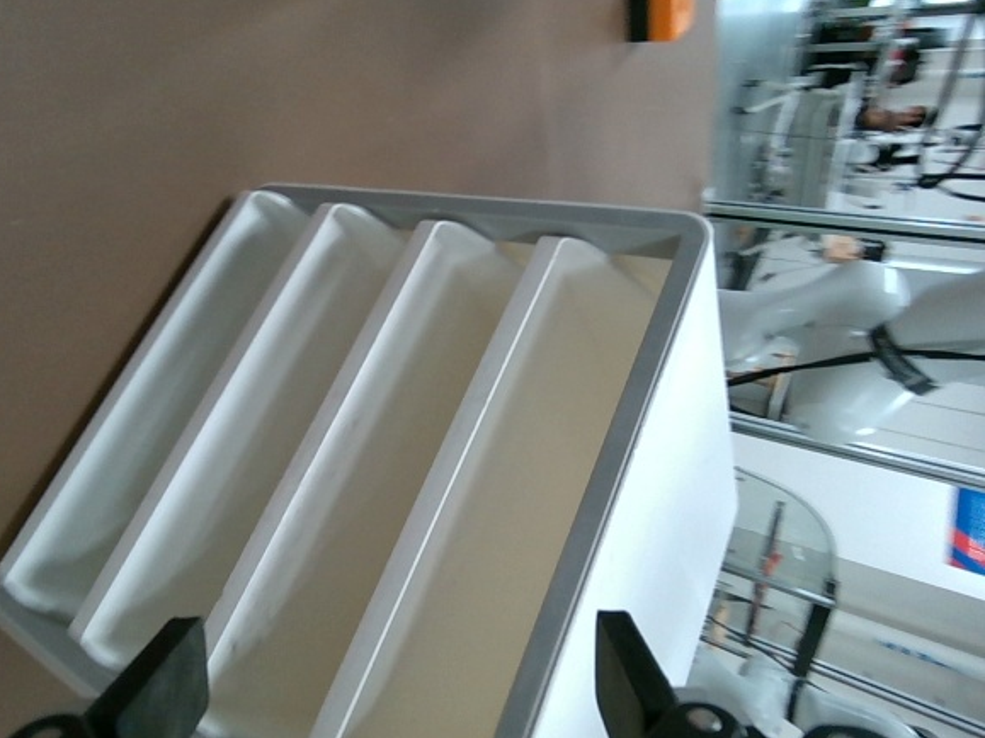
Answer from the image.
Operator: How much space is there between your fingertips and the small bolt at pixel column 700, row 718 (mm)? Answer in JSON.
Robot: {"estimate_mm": 80}
